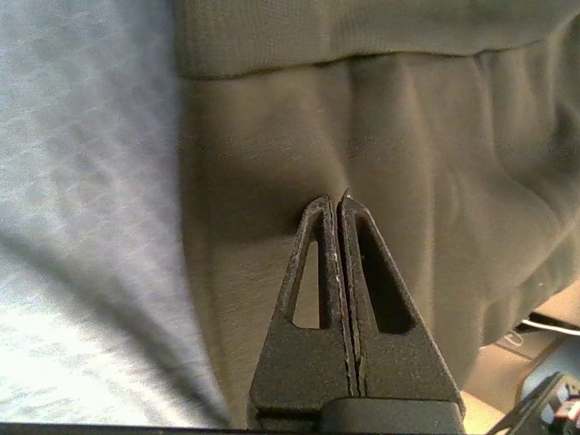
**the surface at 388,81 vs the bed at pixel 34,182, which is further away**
The surface at 388,81

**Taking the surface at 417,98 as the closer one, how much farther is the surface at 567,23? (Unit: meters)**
0.076 m

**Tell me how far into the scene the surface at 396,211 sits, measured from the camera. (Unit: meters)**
0.152 m

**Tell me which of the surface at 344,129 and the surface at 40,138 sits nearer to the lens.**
The surface at 40,138

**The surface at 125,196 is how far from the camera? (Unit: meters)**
0.124 m

